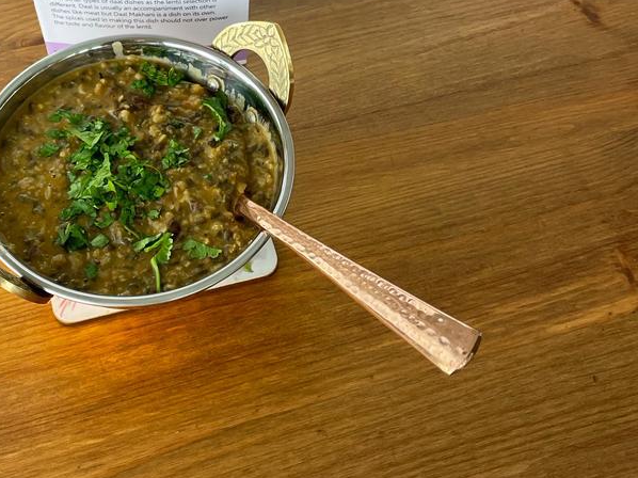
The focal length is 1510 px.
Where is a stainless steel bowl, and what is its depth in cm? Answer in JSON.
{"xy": [127, 45], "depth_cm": 66.4}
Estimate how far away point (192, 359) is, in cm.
65.6
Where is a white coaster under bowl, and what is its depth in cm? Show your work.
Location: (91, 311)
Edge pixels: (56, 317), (274, 260)
Size in the image = sqrt((274 - 56)**2 + (317 - 260)**2) = 225 px
Actual size ~ 9.9 cm
Depth = focal length * actual size / size in the image = 1510 * 9.9 / 225 = 66.4 cm
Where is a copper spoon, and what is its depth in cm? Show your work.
Location: (376, 295)
Edge pixels: (238, 201), (469, 357)
Size in the image = sqrt((469 - 238)**2 + (357 - 201)**2) = 279 px
Actual size ~ 10.1 cm
Depth = focal length * actual size / size in the image = 1510 * 10.1 / 279 = 54.7 cm
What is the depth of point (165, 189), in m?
0.634
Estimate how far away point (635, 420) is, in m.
0.645
